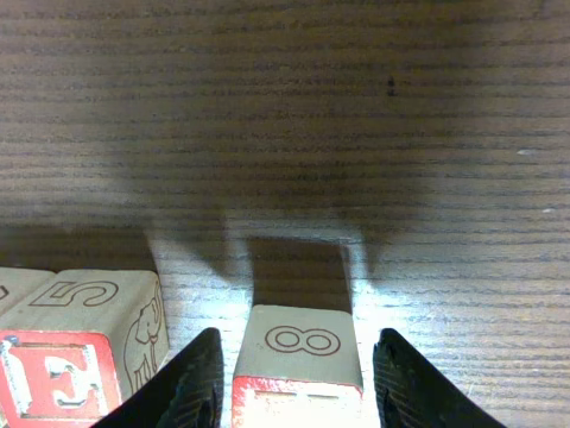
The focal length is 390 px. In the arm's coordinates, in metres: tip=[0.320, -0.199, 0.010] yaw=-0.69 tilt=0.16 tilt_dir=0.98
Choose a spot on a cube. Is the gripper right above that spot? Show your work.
Cube: at (298, 381)
Going straight down, the gripper lands at: (290, 350)
Gap right in the picture ≈ 0.002 m
Gap up in the picture ≈ -0.002 m
Picture right, in the arm's axes = (cos(yaw), sin(yaw)) = (cos(-0.69), sin(-0.69)) = (0.771, -0.637)
Picture up, in the arm's axes = (-sin(yaw), cos(yaw)) = (0.637, 0.771)
Move = gap right * picture right + gap up * picture up = 0.002 * (0.771, -0.637) + (-0.002) * (0.637, 0.771) = (0.000, -0.003) m
New position = tip + move = (0.320, -0.199) + (0.000, -0.003) = (0.320, -0.202) m
Length of the move = sqrt(0.000^2 + (-0.003)^2) = 0.003 m
Lined up (within 0.02 m)? 0.003 < 0.02, so yes
